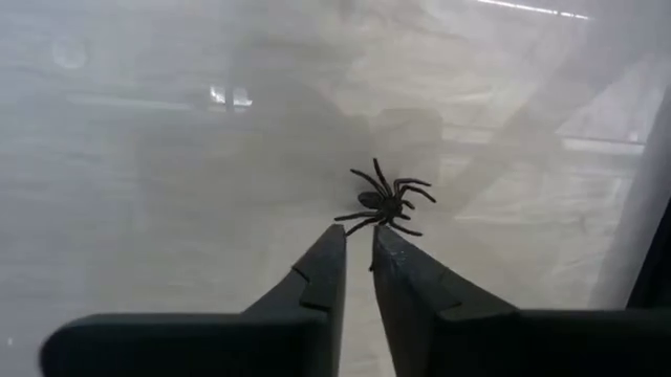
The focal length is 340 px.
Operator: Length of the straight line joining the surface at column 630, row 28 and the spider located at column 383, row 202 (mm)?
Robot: Estimated: 104 mm.
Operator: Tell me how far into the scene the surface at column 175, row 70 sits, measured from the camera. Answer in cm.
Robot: Its depth is about 10.0 cm.
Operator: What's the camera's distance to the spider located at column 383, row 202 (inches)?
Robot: It's about 4.9 in away.
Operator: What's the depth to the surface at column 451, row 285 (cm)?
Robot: Roughly 6.8 cm.
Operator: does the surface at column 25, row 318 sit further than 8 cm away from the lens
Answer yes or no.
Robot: yes
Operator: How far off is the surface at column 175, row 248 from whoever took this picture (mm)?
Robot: About 118 mm from the camera.
